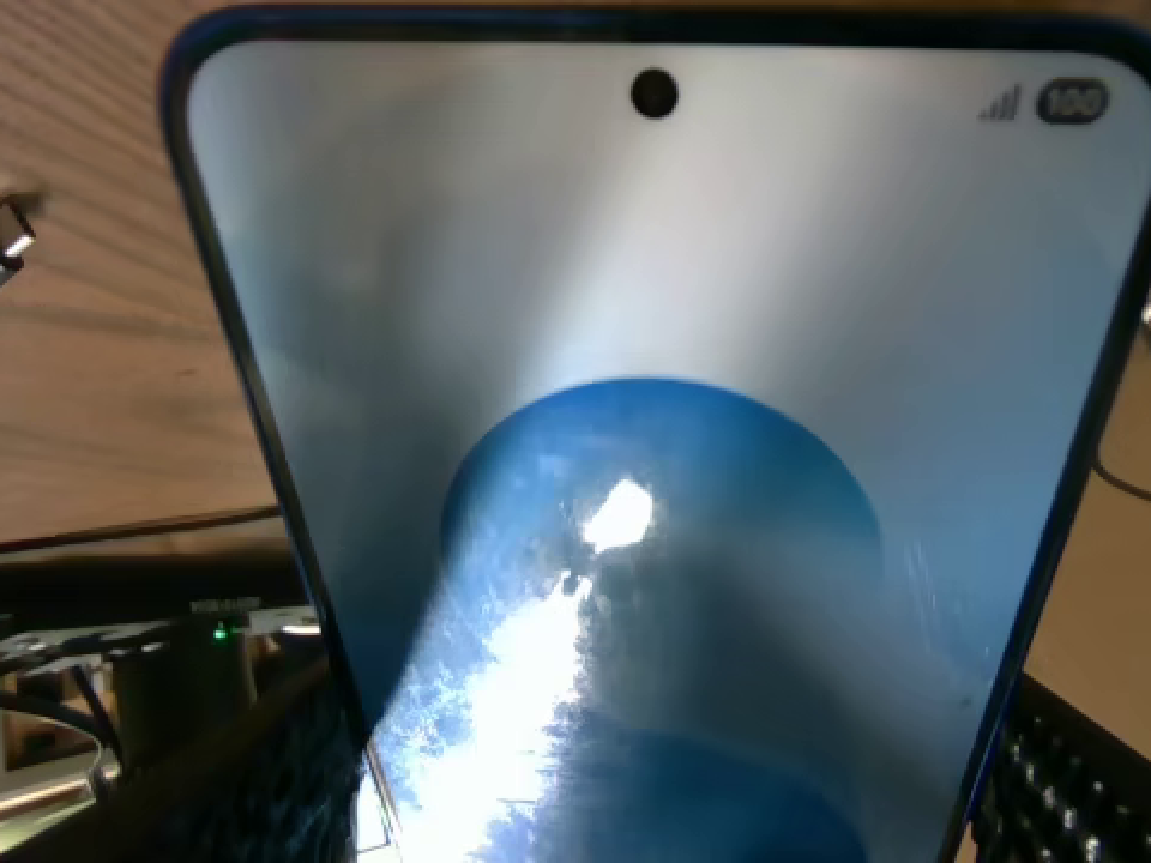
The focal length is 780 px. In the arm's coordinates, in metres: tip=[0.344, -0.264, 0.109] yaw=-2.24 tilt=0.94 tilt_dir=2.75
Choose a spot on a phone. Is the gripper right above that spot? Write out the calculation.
Phone: pixel (682, 276)
Spot straight below the gripper: (667, 708)
Error right in the image ≈ 0.015 m
Error up in the image ≈ 0.039 m
Image right, in the arm's axes = (cos(yaw), sin(yaw)) = (cos(-2.24), sin(-2.24)) = (-0.620, -0.784)
Image up, in the arm's axes = (-sin(yaw), cos(yaw)) = (0.784, -0.620)
Move = error right × image right + error up × image up = 0.015 × (-0.620, -0.784) + 0.039 × (0.784, -0.620) = (0.021, -0.036) m
Target = tip + move = (0.344, -0.264) + (0.021, -0.036) = (0.365, -0.300) m
Length of the move = √(0.021² + (-0.036)²) = 0.042 m
Lined up (within 0.02 m)? 0.042 ≥ 0.02, so no
